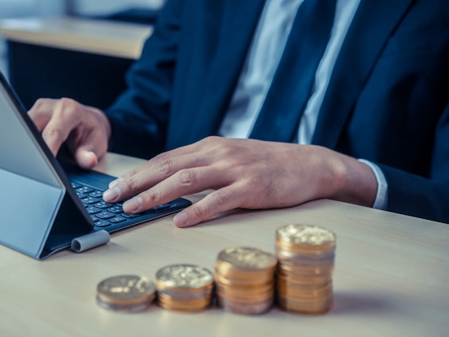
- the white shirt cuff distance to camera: 77.8 cm.
